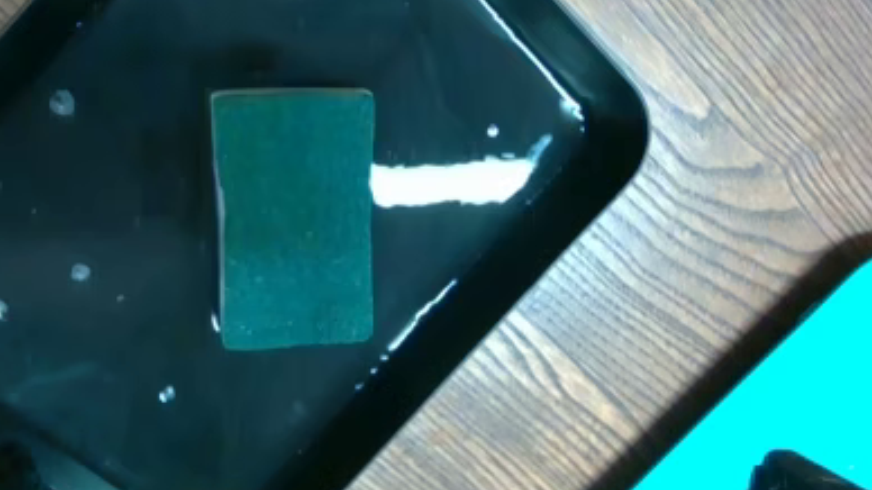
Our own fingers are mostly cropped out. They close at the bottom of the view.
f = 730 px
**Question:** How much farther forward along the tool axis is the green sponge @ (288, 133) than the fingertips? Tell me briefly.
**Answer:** Approx. 166 mm.

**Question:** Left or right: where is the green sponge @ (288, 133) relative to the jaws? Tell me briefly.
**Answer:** left

